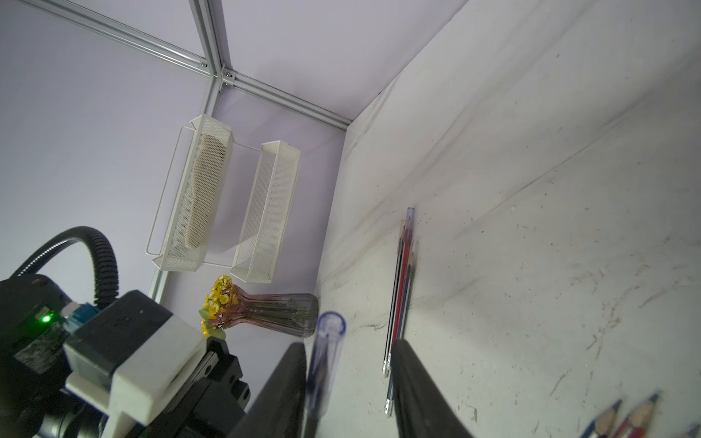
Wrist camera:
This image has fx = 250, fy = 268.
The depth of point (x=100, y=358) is 0.105m.
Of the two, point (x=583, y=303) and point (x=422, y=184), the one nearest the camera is point (x=583, y=303).
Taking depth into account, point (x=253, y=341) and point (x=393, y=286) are 0.561m apart.
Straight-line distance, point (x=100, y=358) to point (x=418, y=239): 0.296m.
